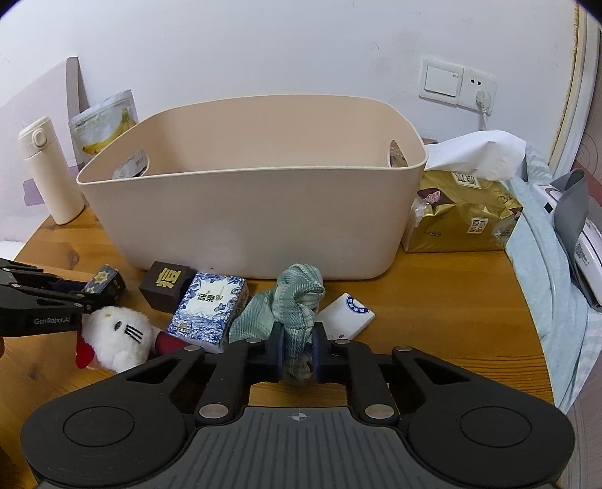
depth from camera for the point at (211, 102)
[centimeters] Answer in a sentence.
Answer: The camera sees the point at (211, 102) at a depth of 30.0 cm.
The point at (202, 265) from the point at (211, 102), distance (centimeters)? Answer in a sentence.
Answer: The actual distance between the point at (202, 265) and the point at (211, 102) is close to 21.8 cm.
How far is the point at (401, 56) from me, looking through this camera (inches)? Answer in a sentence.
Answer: The distance between the lens and the point at (401, 56) is 15.6 in.
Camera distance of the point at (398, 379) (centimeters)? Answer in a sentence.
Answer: The point at (398, 379) has a depth from the camera of 8.0 cm.
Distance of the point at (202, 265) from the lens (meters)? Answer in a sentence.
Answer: The range from the camera to the point at (202, 265) is 0.230 m.
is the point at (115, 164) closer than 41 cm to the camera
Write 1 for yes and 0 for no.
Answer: 1
